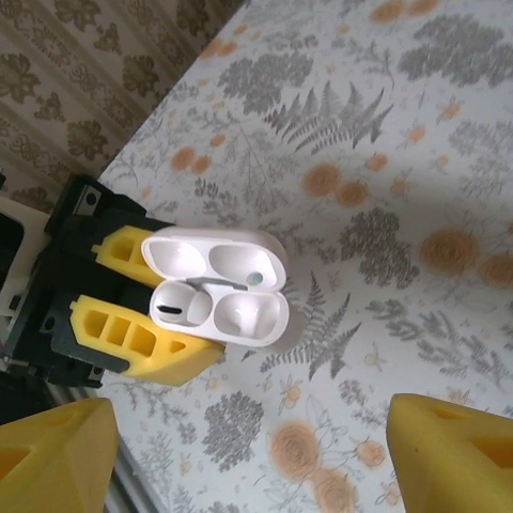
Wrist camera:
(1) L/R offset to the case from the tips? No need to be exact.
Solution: 0.01 metres left.
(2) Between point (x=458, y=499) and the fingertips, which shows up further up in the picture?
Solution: The fingertips.
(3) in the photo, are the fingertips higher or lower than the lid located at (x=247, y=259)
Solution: Lower.
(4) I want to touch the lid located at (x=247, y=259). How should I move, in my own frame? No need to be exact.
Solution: 0.00 metres left / 0.01 metres up / 0.06 metres forward.
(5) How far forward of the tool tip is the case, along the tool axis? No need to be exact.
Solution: 0.07 metres.
